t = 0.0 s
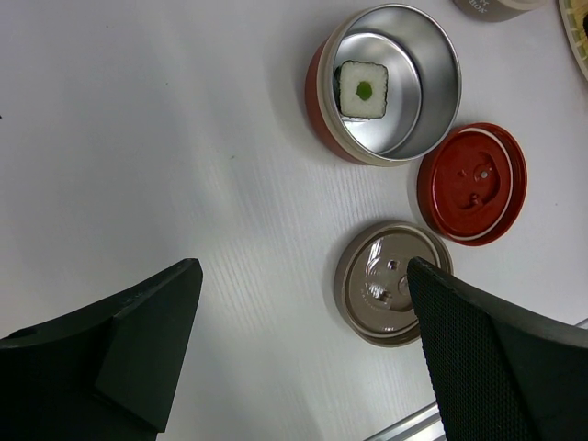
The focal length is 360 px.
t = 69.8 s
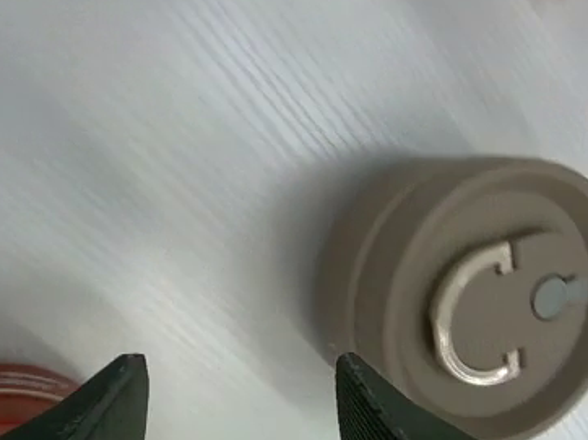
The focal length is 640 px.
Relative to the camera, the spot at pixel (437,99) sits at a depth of 0.296 m.
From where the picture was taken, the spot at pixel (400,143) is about 0.290 m away.
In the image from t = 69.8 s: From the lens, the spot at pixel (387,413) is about 0.103 m away.
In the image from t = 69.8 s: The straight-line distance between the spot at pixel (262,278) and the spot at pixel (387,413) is 0.169 m.
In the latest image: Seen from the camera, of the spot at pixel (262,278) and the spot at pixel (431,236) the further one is the spot at pixel (262,278).
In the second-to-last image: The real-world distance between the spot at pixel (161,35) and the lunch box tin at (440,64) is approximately 0.211 m.
